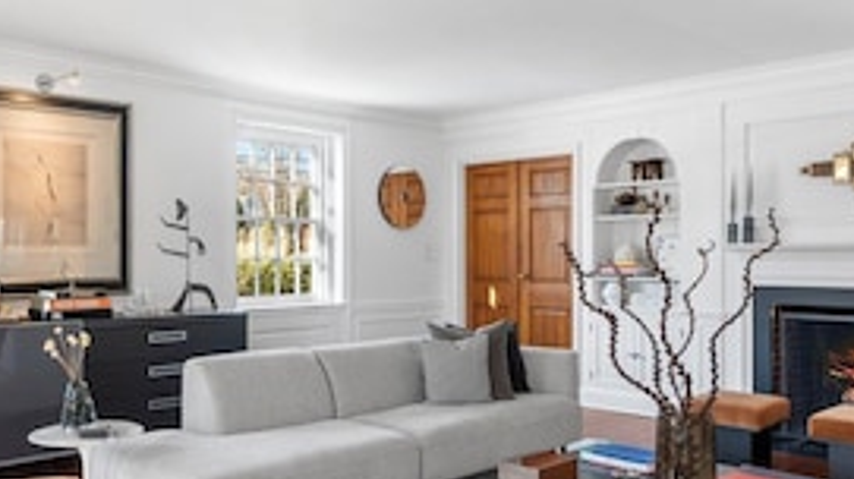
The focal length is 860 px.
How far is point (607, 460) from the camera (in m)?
3.40
